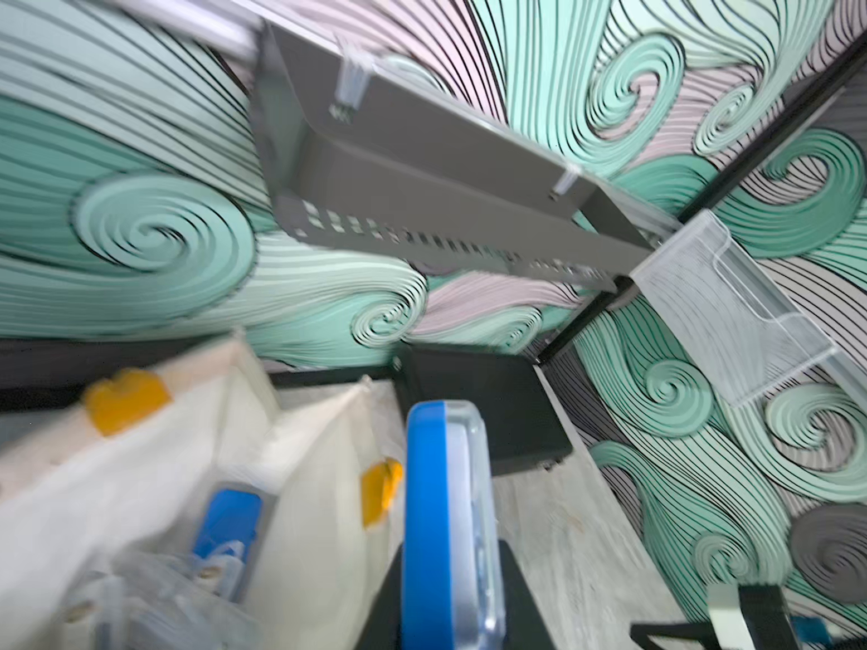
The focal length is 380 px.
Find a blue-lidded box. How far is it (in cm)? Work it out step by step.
Pixel: (451, 569)
Endpoints: (404, 534), (496, 534)
Size in the image = 496 - 404 = 92 px
True size ≈ 1.8 cm
Depth = focal length · true size / size in the image = 380 · 1.8 / 92 = 7.4 cm
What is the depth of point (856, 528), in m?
0.555
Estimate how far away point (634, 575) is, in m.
0.652
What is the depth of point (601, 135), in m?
0.470
